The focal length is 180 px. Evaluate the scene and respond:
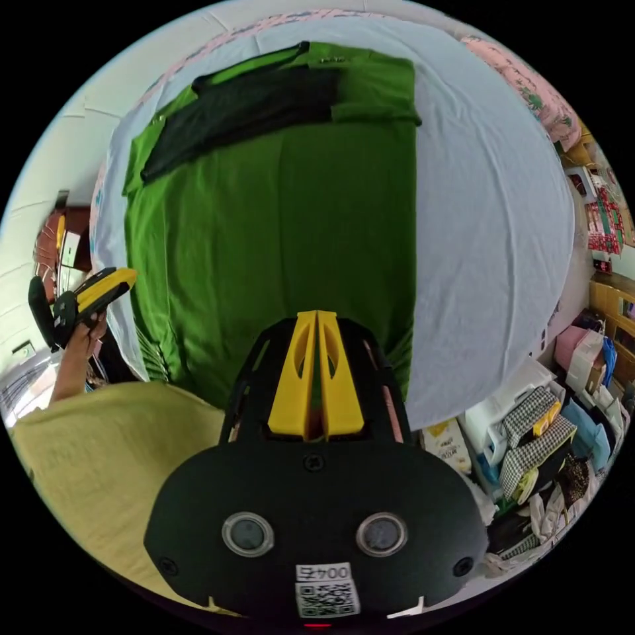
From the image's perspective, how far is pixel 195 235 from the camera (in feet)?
0.73

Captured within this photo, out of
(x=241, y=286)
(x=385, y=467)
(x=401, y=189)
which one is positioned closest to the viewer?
(x=385, y=467)

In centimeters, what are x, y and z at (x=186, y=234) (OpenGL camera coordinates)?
(-20.4, 13.4, -22.5)

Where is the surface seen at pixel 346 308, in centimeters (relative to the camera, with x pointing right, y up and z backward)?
(3.6, 1.5, -21.7)

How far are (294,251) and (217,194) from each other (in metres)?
0.15

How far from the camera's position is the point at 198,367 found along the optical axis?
0.29 metres

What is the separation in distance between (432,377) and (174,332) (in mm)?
439

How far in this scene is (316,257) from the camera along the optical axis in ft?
0.68

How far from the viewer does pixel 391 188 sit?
6.69 inches

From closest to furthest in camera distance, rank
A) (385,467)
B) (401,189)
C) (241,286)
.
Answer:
(385,467) < (401,189) < (241,286)

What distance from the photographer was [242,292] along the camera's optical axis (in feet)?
0.77

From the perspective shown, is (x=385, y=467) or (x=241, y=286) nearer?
(x=385, y=467)

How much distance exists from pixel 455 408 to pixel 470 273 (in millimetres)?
224

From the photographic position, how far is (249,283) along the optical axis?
0.753ft

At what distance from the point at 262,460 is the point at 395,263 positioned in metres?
0.21

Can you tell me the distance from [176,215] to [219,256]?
12.5 centimetres

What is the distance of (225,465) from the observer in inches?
1.65

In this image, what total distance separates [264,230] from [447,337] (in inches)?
11.07

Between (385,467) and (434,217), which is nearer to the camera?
(385,467)

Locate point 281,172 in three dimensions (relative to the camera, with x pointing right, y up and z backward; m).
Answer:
(-0.044, 0.184, -0.182)

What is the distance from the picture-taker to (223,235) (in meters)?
0.22

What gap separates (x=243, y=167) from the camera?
7.31 inches
